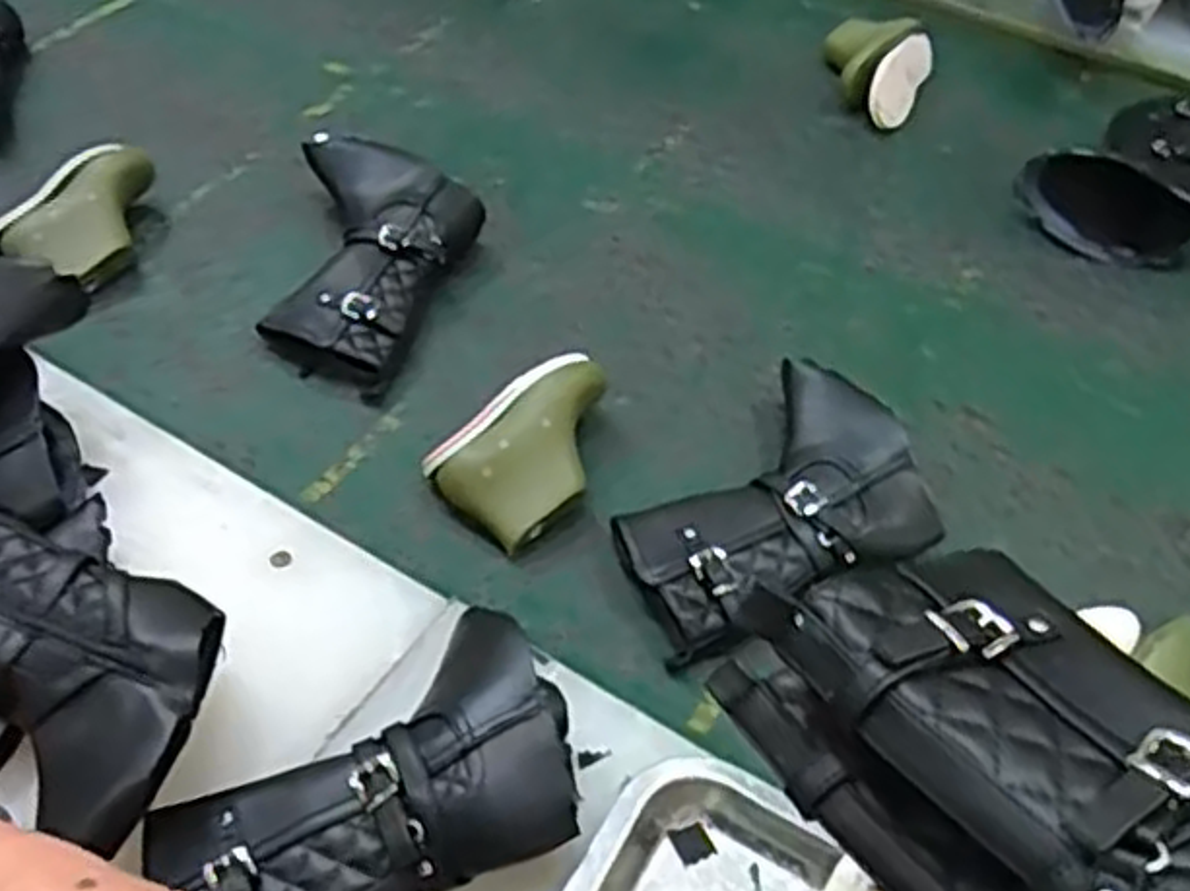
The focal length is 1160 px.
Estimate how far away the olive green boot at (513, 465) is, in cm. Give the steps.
Edges: (449, 505), (603, 371)
Physical size ≈ 12.6 cm
Apparent size = sqrt((603 - 449)^2 + (505 - 371)^2) = 204 px
Depth = focal length * physical size / apparent size = 1160 * 12.6 / 204 = 71.6 cm
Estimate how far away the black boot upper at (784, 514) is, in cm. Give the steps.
Edges: (623, 569), (905, 431)
Physical size ≈ 18.9 cm
Apparent size = sqrt((905 - 623)^2 + (569 - 431)^2) = 314 px
Depth = focal length * physical size / apparent size = 1160 * 18.9 / 314 = 69.8 cm
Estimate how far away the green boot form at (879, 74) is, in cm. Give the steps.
Edges: (879, 21), (880, 131)
Physical size ≈ 9.8 cm
Apparent size = sqrt((880 - 879)^2 + (131 - 21)^2) = 110 px
Depth = focal length * physical size / apparent size = 1160 * 9.8 / 110 = 103.3 cm
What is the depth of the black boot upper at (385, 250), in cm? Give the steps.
Edges: (399, 149), (305, 375)
Physical size ≈ 17.4 cm
Apparent size = sqrt((399 - 305)^2 + (375 - 149)^2) = 245 px
Depth = focal length * physical size / apparent size = 1160 * 17.4 / 245 = 82.4 cm
